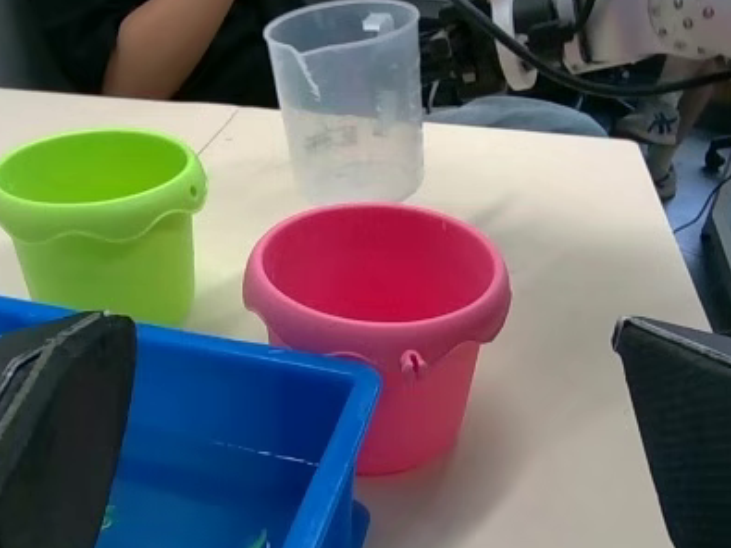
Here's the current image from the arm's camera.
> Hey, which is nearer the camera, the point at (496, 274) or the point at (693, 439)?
The point at (693, 439).
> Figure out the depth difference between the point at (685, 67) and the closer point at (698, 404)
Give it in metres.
0.371 m.
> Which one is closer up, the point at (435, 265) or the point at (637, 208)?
The point at (435, 265).
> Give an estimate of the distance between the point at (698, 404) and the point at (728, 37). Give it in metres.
0.376 m.
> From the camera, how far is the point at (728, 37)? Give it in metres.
0.393 m.
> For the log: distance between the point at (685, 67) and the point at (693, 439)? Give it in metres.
0.429 m.
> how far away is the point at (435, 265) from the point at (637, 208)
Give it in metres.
0.284 m.
